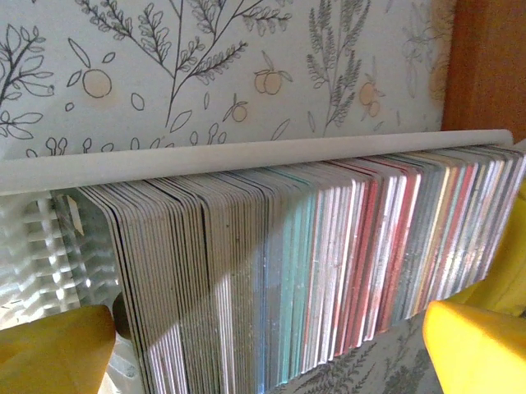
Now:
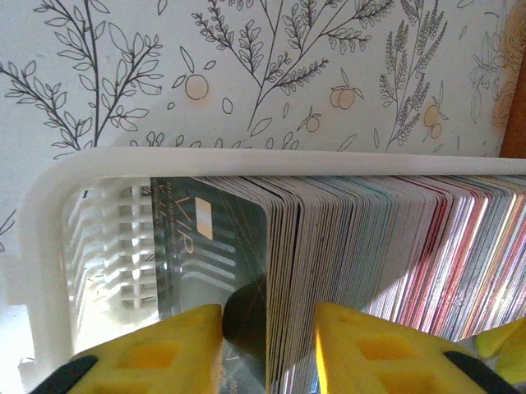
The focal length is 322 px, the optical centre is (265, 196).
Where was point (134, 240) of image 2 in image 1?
[51, 257]
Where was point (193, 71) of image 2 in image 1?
[90, 66]
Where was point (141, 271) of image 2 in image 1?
[66, 290]
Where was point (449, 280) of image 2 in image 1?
[391, 261]
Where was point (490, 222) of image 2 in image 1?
[426, 198]
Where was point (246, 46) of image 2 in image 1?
[148, 33]
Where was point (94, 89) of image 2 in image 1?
out of view
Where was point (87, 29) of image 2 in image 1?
out of view
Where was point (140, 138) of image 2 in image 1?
[37, 146]
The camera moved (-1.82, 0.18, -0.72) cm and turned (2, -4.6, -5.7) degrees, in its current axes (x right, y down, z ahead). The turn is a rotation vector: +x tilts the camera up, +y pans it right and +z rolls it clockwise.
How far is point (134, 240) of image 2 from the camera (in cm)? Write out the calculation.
Match in image 1: (51, 257)
Lens distortion: small
With the camera's turn undone = (51, 257) rotated by (-2, 4.6, 5.7) degrees = (80, 246)
Disparity in x = 80 − 134 = -54 px
Pixels from centre = 80 − 265 = -185 px
Depth = (focal length × move right − pixels from centre × move ahead) / disparity = (322 × (-1.82) − (-185) × (-0.72)) / (-54) = (-586.04 − 133.2) / (-54) = -719.24 / (-54) = 13.3 cm
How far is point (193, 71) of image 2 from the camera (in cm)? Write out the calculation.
Match in image 1: (90, 66)
Lens distortion: small
With the camera's turn undone = (90, 66) rotated by (-2, 4.6, 5.7) degrees = (137, 69)
Disparity in x = 137 − 193 = -56 px
Pixels from centre = 137 − 265 = -128 px
Depth = (focal length × move right − pixels from centre × move ahead) / disparity = (322 × (-1.82) − (-128) × (-0.72)) / (-56) = (-586.04 − 92.16) / (-56) = -678.2 / (-56) = 12.1 cm
